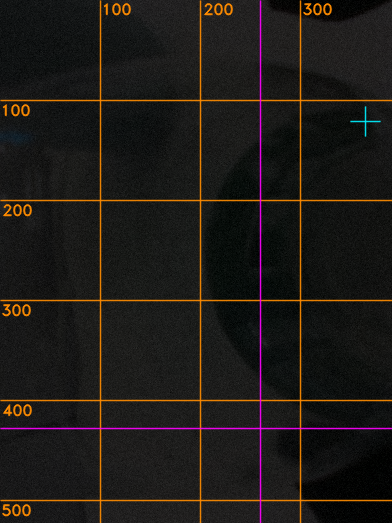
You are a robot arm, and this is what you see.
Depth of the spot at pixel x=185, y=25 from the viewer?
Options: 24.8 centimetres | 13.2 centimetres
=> 24.8 centimetres
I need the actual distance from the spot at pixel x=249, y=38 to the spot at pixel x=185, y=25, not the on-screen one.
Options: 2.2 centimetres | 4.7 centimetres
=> 4.7 centimetres
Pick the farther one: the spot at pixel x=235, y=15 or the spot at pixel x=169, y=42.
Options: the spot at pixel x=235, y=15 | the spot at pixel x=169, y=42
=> the spot at pixel x=169, y=42
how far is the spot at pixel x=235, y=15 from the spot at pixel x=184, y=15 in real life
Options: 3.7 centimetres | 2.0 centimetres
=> 3.7 centimetres
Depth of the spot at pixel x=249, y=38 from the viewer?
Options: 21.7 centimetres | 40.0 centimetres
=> 21.7 centimetres
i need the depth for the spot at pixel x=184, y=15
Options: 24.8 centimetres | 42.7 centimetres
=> 24.8 centimetres
